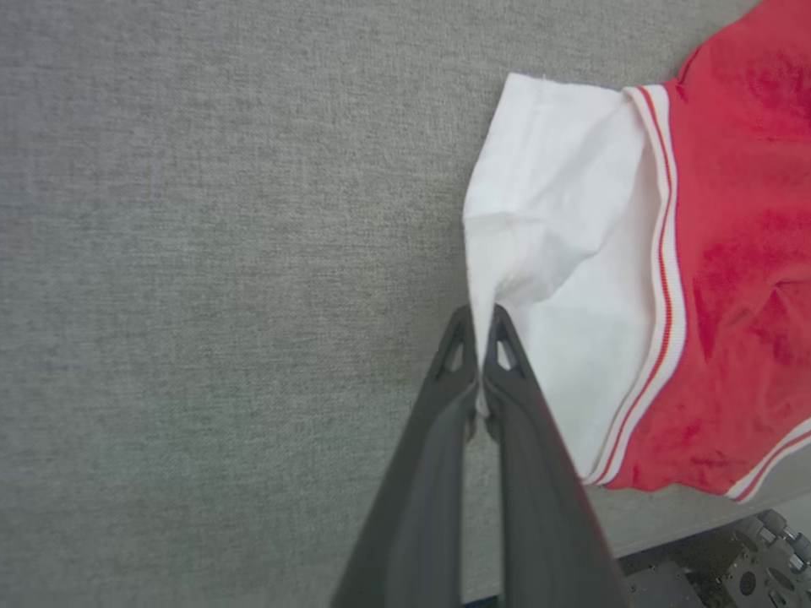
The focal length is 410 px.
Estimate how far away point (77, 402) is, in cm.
11.1
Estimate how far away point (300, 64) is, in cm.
13.1
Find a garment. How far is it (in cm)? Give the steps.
Pixel: (733, 220)
Opposite edges: (684, 64), (797, 449)
Apparent size = sqrt((797 - 684)^2 + (449 - 64)^2) = 401 px
True size ≈ 19.1 cm
Distance from the camera = focal length * true size / apparent size = 410 * 19.1 / 401 = 19.5 cm
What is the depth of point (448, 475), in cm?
6.4
